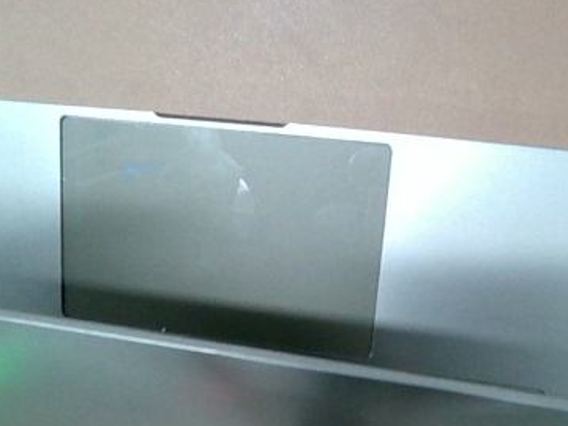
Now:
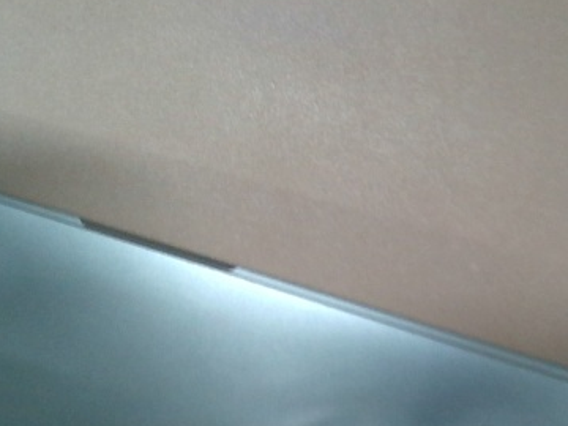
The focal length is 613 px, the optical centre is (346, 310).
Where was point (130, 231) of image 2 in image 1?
[195, 115]
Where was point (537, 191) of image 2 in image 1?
[511, 12]
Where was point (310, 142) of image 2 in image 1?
[325, 11]
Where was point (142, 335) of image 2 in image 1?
[223, 193]
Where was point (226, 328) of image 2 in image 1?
[288, 173]
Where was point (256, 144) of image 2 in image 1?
[283, 22]
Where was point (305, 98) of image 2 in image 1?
out of view
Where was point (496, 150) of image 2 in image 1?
out of view
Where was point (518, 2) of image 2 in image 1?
out of view
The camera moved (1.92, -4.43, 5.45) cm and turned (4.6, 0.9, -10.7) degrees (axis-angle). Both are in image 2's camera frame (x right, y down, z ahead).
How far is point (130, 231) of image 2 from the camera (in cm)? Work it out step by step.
Same point in image 1: (195, 115)
Lens distortion: small
Without the rotation = (195, 115) rotated by (-4.6, -0.9, 10.7) degrees = (222, 142)
Shift in x = 222 - 130 = 92 px
Pixels from centre = 222 - 346 = -124 px
Depth = (focal length * move right - pixels from centre * move ahead) / shift = (613 * 1.92 - (-124) * 5.45) / 92 = (1176.96 - (-675.8)) / 92 = 1852.76 / 92 = 20.1 cm
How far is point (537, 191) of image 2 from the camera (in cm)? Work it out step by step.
Same point in image 1: (511, 12)
Lens distortion: small
Without the rotation = (511, 12) rotated by (-4.6, -0.9, 10.7) degrees = (542, 105)
Shift in y = 105 - 191 = -86 px
Pixels from centre = 105 - 310 = -205 px
Depth = (focal length * move down - pixels from centre * move ahead) / shift = (613 * (-4.43) - (-205) * 5.45) / (-86) = (-2715.59 - (-1117.25)) / (-86) = -1598.34 / (-86) = 18.6 cm
